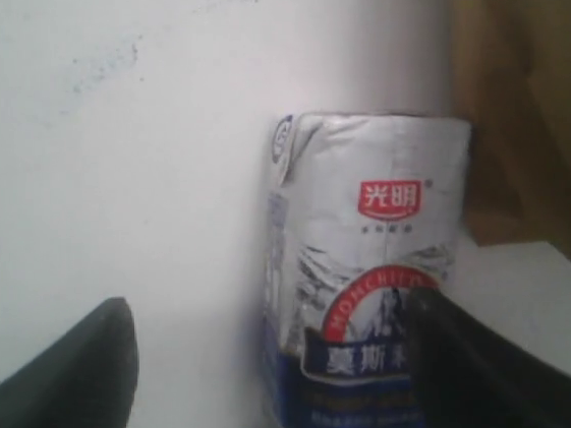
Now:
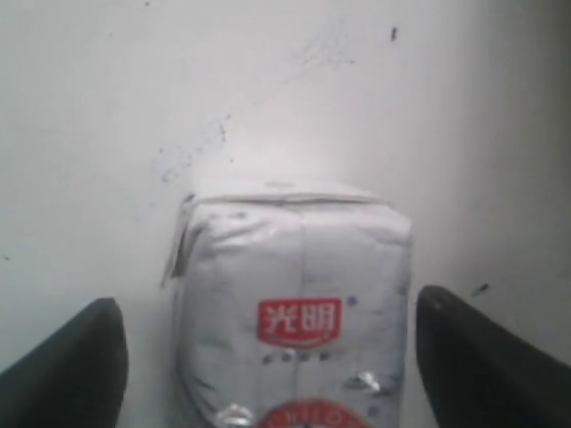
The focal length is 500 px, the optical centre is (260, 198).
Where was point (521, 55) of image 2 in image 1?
[401, 19]
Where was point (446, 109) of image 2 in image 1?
[335, 59]
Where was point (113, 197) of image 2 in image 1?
[21, 102]
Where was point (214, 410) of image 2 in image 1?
moved
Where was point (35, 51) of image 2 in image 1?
out of view
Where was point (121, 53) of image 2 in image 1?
out of view
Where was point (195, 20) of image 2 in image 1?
out of view
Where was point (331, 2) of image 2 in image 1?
out of view
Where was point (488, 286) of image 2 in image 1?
hidden
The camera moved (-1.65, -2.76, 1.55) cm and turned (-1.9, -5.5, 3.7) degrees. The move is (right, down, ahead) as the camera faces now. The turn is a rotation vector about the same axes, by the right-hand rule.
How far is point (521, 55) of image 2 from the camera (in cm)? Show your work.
Same point in image 1: (401, 19)
Lens distortion: small
With the camera's turn undone = (401, 19) rotated by (1.9, 5.5, -3.7) degrees = (444, -17)
Parallax in x = 444 - 521 = -77 px
Pixels from centre = 444 - 260 = 184 px
Depth = (focal length * move right - pixels from centre * move ahead) / parallax = (500 * (-1.65) - 184 * 1.55) / (-77) = (-825 - 285.2) / (-77) = -1110.2 / (-77) = 14.4 cm
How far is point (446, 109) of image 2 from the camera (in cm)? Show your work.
Same point in image 1: (335, 59)
Lens distortion: small
With the camera's turn undone = (335, 59) rotated by (1.9, 5.5, -3.7) degrees = (376, 32)
Parallax in y = 32 - 109 = -77 px
Pixels from centre = 32 - 198 = -166 px
Depth = (focal length * move down - pixels from centre * move ahead) / parallax = (500 * (-2.76) - (-166) * 1.55) / (-77) = (-1380 - (-257.3)) / (-77) = -1122.7 / (-77) = 14.6 cm
